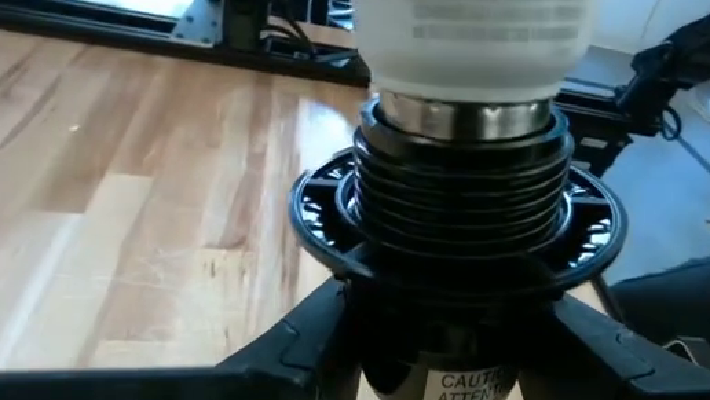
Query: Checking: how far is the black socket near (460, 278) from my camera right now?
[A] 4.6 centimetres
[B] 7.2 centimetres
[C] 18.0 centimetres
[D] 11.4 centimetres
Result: B
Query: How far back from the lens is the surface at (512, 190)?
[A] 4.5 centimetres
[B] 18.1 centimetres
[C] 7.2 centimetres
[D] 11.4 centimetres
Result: C
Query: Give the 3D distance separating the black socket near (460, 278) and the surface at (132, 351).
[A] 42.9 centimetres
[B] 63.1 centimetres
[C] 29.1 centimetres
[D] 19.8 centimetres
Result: C
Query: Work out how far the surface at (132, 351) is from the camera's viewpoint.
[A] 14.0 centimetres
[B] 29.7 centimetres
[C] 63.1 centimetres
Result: B
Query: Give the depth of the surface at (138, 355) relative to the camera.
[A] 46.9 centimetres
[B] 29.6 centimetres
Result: B
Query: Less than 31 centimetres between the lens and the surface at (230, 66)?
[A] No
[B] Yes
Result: A
